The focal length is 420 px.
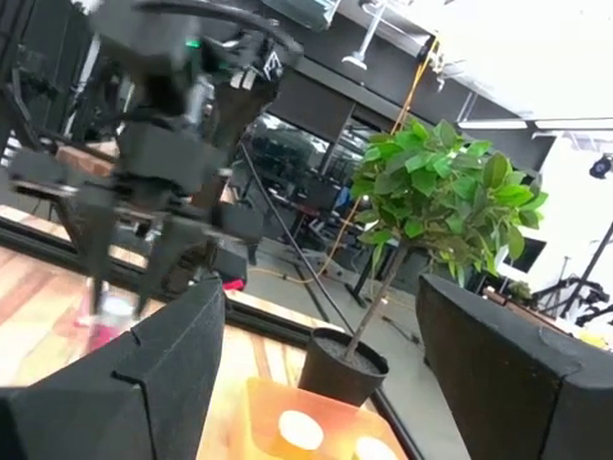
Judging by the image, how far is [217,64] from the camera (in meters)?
0.327

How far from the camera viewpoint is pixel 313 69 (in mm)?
4579

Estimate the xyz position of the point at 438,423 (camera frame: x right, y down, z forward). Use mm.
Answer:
(830, 1218, 2655)

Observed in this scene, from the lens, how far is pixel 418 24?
13.869ft

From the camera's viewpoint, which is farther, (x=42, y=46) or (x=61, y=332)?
(x=42, y=46)

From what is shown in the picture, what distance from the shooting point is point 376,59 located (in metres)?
4.621

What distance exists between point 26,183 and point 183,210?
102 millimetres

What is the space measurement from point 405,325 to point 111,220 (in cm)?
436.8

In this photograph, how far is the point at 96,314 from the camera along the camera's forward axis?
288mm

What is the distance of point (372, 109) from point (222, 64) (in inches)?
182.98

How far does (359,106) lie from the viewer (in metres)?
4.725

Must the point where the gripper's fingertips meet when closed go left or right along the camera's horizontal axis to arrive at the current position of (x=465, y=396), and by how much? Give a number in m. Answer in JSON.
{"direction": "right", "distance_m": 0.026}

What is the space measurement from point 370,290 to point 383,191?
450.4 cm

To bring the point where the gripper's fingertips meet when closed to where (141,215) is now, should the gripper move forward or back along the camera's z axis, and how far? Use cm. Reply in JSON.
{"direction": "forward", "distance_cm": 19.5}

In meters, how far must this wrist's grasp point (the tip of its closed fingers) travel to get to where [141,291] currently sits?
0.234

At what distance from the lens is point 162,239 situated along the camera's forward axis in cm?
30.5

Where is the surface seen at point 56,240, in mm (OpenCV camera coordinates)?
(-420, 18, 682)

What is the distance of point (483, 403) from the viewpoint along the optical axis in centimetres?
8.0

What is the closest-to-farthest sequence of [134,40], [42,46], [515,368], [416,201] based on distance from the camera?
[515,368]
[134,40]
[416,201]
[42,46]

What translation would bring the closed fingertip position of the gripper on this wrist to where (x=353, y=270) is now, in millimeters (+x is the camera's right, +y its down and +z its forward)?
(531, 449, 4787)

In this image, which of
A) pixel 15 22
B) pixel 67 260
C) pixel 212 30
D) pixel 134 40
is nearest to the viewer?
pixel 134 40

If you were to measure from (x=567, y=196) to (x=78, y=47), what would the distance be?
16.695ft

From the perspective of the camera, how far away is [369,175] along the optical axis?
523 millimetres

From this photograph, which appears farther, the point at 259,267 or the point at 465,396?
the point at 259,267

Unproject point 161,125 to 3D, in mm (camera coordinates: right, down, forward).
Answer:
(-109, -78, 308)

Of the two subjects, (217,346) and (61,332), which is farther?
(61,332)

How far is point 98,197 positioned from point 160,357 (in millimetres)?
248
